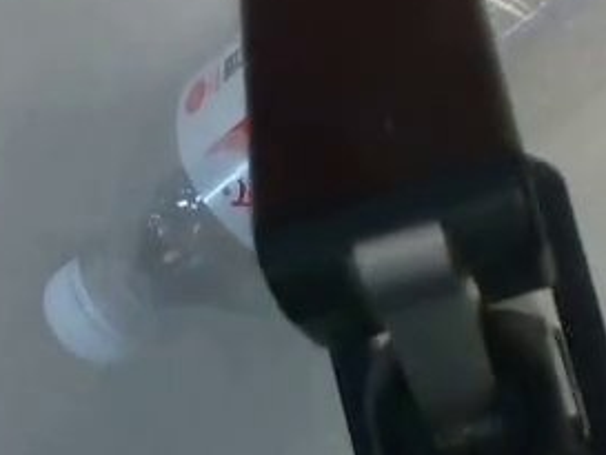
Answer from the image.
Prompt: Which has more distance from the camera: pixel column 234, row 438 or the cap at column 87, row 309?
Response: Pixel column 234, row 438.

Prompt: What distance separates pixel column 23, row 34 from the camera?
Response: About 37 centimeters.

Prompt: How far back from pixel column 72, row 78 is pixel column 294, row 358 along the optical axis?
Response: About 6 centimeters.

